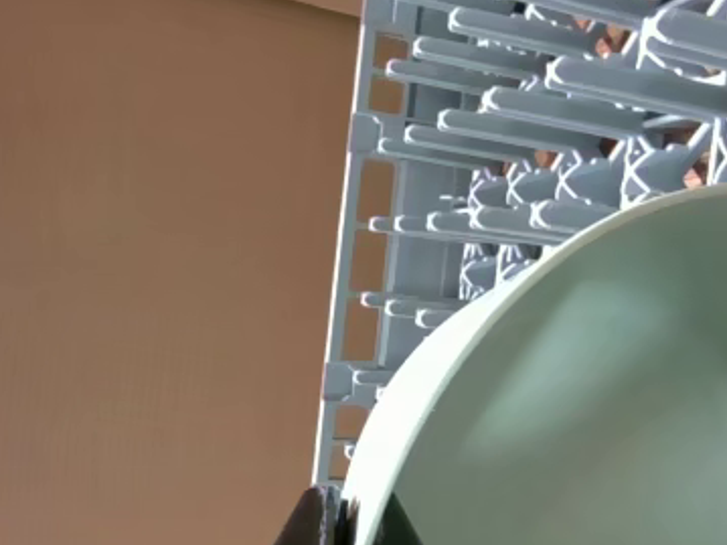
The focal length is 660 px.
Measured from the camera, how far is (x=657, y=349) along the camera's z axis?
129mm

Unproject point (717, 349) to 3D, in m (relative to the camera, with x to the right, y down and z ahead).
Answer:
(0.070, 0.015, 0.129)

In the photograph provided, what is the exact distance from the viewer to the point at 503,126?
0.347 meters

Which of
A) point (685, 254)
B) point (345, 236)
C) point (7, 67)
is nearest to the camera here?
point (685, 254)

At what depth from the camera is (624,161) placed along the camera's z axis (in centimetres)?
30.5

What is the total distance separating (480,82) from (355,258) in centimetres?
15.5

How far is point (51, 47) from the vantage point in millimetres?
581

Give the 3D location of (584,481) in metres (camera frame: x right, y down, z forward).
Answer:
(0.046, 0.044, 0.137)

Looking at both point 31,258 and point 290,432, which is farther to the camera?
point 290,432

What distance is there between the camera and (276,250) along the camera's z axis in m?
0.635

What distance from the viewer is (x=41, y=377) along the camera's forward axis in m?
0.591

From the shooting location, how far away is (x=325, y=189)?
64.3 cm

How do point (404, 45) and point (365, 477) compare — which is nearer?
point (365, 477)

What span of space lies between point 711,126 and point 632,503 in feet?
0.593

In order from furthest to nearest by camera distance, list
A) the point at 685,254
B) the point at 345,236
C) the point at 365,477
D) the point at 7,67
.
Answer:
the point at 7,67 → the point at 345,236 → the point at 685,254 → the point at 365,477

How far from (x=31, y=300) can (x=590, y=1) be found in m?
0.516

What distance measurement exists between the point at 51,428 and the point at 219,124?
0.321 meters

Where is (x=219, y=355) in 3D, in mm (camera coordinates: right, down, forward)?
(-138, 80, 628)

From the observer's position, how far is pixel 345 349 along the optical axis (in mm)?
505

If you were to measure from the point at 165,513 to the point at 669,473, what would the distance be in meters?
0.581

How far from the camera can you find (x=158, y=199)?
0.608m

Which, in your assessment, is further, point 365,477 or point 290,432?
point 290,432

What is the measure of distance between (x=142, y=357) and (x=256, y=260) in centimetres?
14.0
